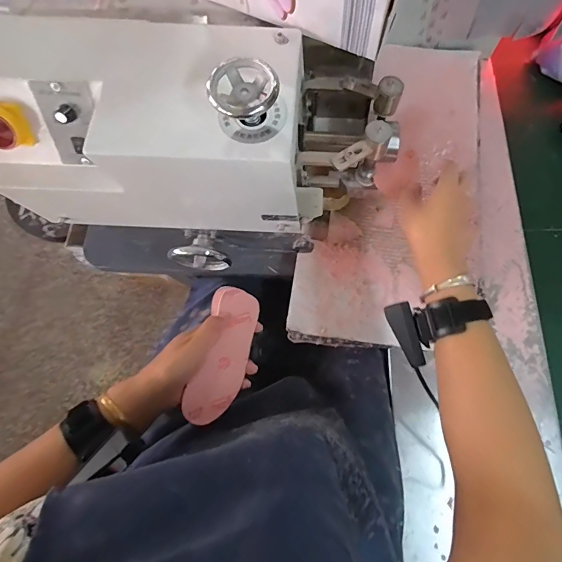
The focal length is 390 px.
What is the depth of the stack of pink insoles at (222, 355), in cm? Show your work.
Edges: (242, 289), (200, 425)
Real span ≈ 17.6 cm
Span in pixels = √((242 − 200)² + (425 − 289)²) = 142 px
Distance from the camera = focal length × real span / span in pixels = 390 × 17.6 / 142 = 48.3 cm
